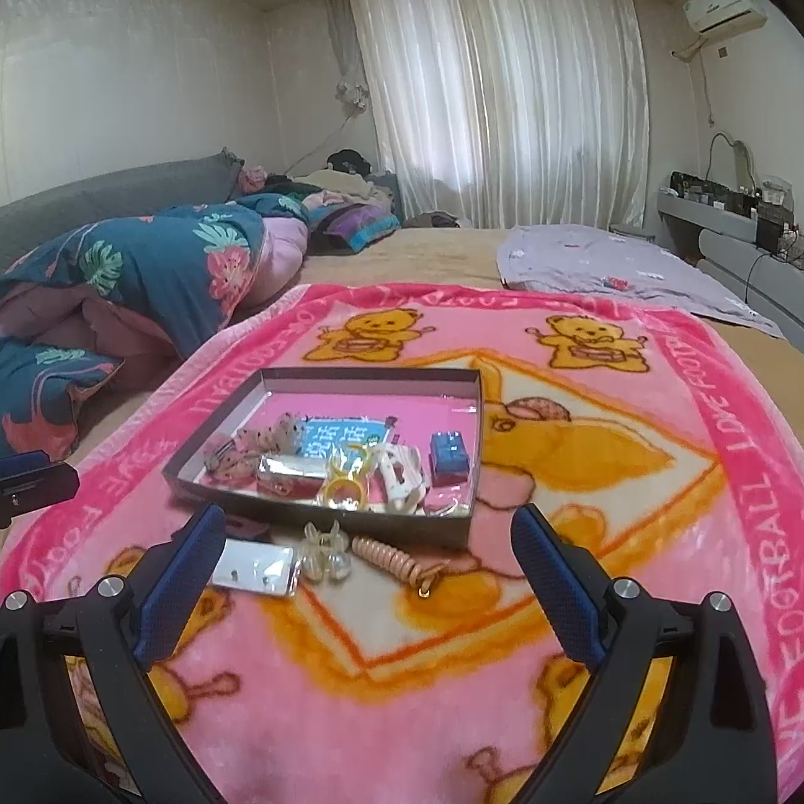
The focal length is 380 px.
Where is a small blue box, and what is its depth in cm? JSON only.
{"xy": [449, 455], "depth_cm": 33.1}
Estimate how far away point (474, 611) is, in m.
0.230
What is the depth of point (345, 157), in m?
2.373
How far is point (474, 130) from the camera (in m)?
2.041
